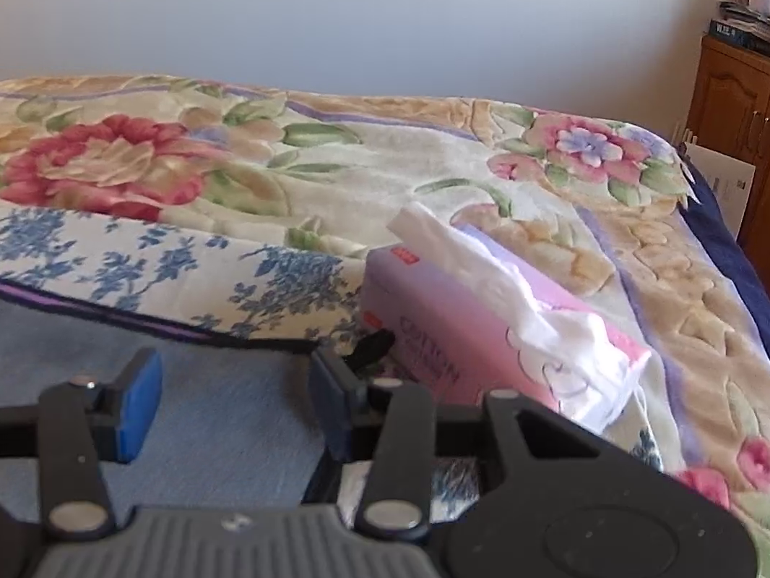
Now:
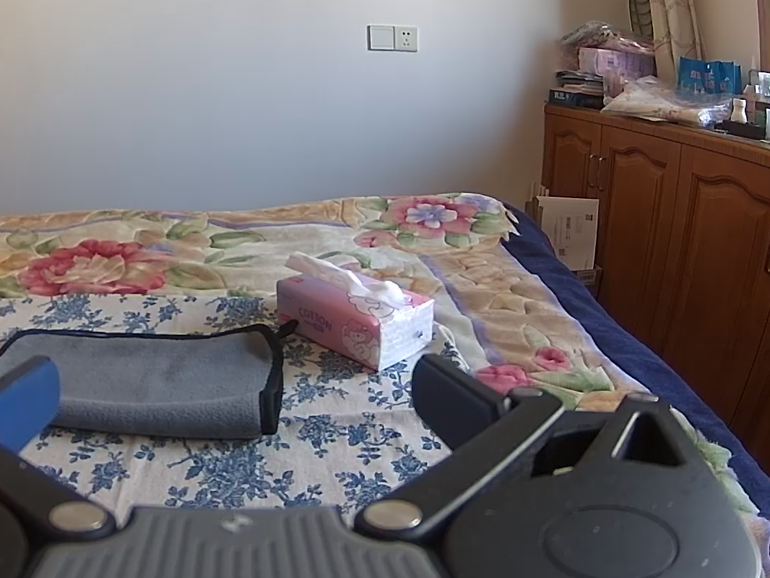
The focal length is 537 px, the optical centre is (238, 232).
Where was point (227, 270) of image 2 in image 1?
[297, 184]
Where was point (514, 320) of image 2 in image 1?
[714, 368]
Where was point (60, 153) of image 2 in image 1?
[130, 7]
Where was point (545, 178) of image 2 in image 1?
[692, 121]
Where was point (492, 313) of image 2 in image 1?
[684, 345]
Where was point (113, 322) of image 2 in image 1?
[81, 270]
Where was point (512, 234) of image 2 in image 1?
[691, 199]
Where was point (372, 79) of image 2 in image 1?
out of view
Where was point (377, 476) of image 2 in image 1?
out of view
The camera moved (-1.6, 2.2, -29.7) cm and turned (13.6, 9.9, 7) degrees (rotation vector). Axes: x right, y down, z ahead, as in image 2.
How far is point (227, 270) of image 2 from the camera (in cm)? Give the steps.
Match in image 1: (297, 184)
Lens distortion: small
Corrected for the turn = (297, 184) rotated by (-13.6, -9.9, -7) degrees = (205, 311)
Disparity in y = 311 - 270 = 41 px
Pixels from centre = 311 - 232 = 79 px
Depth = (focal length * move down - pixels from centre * move ahead) / disparity = (537 * 2.2 - 79 * (-29.7)) / 41 = (1181.4 - (-2346.3)) / 41 = 3527.7 / 41 = 86.0 cm
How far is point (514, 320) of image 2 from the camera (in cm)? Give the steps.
Match in image 1: (714, 368)
Lens distortion: too large to triangulate
Estimated depth ~ 61.2 cm
